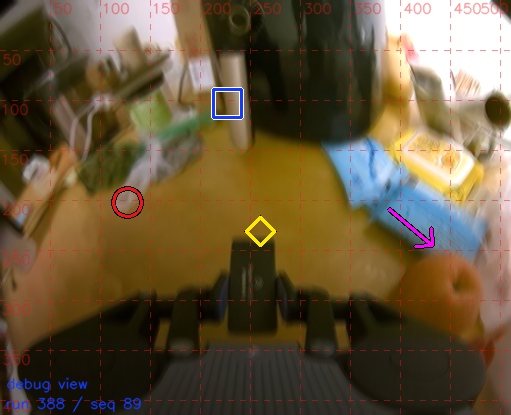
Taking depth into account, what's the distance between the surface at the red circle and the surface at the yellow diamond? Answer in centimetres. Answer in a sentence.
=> The estimated distance from the surface at the yellow diamond to the surface at the red circle is 22 cm.
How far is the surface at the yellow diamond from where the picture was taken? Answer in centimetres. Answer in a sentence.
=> Looking through the camera, the surface at the yellow diamond is about 26 cm away.
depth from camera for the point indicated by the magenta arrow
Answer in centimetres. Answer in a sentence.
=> The camera sees the point indicated by the magenta arrow at a depth of 18 cm.
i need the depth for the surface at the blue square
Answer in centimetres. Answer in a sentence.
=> The depth of the surface at the blue square is 27 cm.
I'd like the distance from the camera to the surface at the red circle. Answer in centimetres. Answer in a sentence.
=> The camera's distance to the surface at the red circle comes out to 33 cm.
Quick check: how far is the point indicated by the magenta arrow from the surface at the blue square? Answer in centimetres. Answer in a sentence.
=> A string stretched from the point indicated by the magenta arrow to the surface at the blue square would measure 28 cm.
